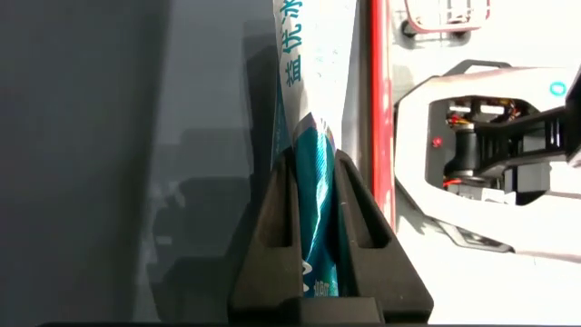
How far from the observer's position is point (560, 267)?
102.2cm

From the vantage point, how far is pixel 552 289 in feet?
3.323

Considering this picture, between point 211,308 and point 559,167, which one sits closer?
point 211,308

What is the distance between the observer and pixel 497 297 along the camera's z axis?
1.003m

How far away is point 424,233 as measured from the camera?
1.025 m

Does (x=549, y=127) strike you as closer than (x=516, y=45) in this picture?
Yes

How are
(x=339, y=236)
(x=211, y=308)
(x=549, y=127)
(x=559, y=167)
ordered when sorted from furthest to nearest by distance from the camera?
(x=559, y=167), (x=549, y=127), (x=211, y=308), (x=339, y=236)

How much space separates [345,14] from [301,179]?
0.071 m

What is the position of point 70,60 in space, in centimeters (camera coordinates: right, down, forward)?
(-16.6, -8.2, 22.5)

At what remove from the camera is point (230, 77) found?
8.44 inches

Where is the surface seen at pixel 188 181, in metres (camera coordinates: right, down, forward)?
(-0.071, 0.008, 0.207)

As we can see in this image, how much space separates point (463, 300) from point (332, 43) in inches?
45.14

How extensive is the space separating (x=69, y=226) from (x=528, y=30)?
1542mm

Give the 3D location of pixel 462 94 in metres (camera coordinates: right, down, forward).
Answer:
(0.503, -0.222, 0.887)

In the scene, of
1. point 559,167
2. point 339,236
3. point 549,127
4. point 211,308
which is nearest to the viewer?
point 339,236

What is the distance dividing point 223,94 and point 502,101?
0.997m

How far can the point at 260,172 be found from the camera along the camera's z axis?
0.677 feet

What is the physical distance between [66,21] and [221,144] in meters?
0.159

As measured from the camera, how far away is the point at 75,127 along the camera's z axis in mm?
217

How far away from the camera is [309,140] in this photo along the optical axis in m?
0.108

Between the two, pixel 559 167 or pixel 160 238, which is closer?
pixel 160 238

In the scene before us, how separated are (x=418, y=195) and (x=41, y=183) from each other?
85.7 cm

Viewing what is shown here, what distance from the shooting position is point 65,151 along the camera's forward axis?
0.705ft
